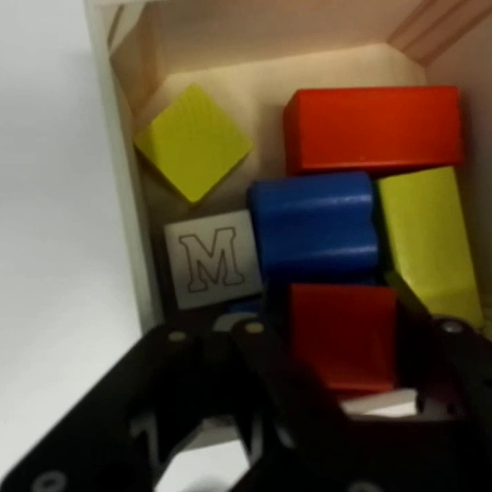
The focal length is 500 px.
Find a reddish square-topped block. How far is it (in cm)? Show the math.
Position in the image: (380, 130)
Edges: (372, 88), (374, 175)
Apparent size = sqrt((374 - 372)^2 + (175 - 88)^2) = 87 px
True size: about 3.1 cm
Depth = focal length * true size / apparent size = 500 * 3.1 / 87 = 17.8 cm
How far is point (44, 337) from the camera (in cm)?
19.7
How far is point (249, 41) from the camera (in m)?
0.186
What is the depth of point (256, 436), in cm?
10.4
